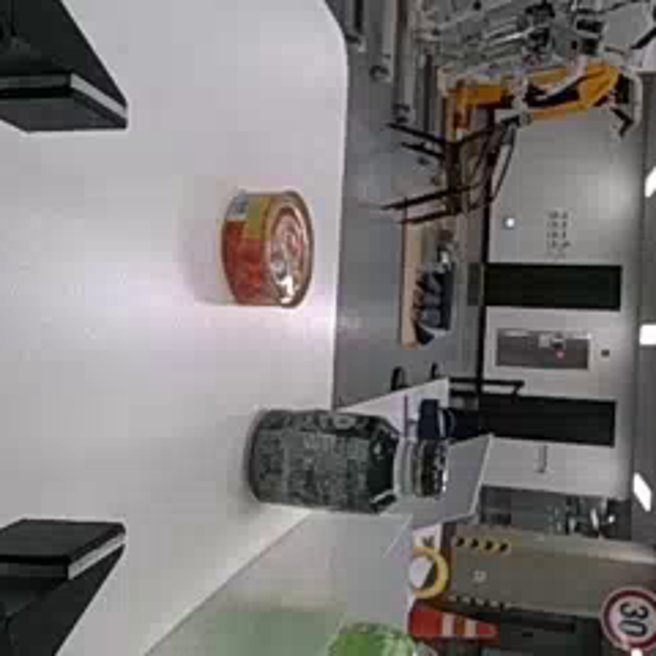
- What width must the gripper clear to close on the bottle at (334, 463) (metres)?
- 0.061 metres.
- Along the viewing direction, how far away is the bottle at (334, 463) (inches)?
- 15.2 inches.
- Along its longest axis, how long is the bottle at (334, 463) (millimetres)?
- 133 millimetres.
